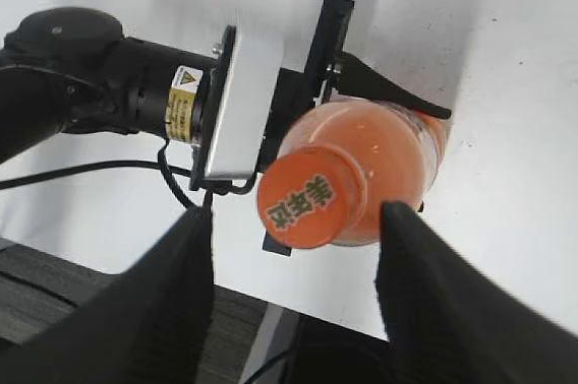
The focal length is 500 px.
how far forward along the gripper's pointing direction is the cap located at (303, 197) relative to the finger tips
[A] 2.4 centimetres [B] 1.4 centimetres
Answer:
A
